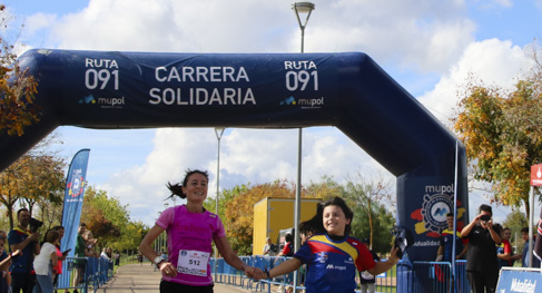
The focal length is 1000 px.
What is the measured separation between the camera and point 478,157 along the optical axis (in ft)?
99.4

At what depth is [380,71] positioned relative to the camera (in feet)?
56.1

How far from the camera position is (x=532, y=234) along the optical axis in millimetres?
17587

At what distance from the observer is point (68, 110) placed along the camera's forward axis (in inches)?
656

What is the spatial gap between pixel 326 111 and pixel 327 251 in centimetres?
1038

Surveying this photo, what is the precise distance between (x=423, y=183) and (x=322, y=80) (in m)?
2.58

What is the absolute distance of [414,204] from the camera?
17.6 meters

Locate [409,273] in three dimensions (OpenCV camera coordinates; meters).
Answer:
(2.55, 2.34, 18.49)

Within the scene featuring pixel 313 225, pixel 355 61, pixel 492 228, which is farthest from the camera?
pixel 355 61

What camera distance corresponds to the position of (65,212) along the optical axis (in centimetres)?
2183

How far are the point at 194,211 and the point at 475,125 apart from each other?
77.7 ft

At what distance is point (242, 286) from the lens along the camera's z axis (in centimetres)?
3768

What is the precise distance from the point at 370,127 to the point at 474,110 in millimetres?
13675

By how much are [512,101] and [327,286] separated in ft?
77.8

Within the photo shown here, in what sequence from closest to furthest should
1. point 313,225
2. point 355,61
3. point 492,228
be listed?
point 313,225 → point 492,228 → point 355,61

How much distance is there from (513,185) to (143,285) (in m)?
16.7

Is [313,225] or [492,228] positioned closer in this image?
[313,225]

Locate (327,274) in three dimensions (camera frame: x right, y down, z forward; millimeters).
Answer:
(384, 854, 6765)

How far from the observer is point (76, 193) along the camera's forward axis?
2136 centimetres

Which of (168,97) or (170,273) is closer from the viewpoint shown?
(170,273)

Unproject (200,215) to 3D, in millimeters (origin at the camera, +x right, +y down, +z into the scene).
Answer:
(-509, 504, 7510)

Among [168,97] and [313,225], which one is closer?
[313,225]

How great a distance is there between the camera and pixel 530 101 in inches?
1098
